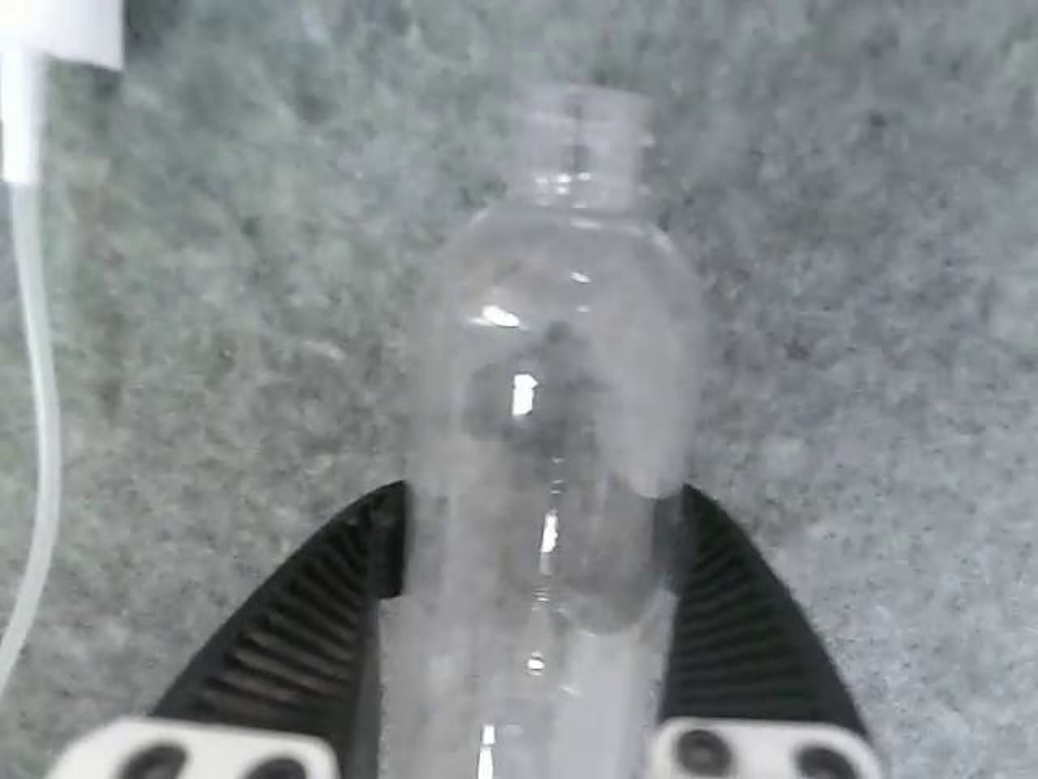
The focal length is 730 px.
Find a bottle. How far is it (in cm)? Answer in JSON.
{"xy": [557, 365], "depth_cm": 11.8}
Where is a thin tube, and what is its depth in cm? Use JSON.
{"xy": [23, 195], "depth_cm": 11.1}
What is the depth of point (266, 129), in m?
0.111
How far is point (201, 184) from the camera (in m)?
0.112
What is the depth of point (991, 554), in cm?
14.8
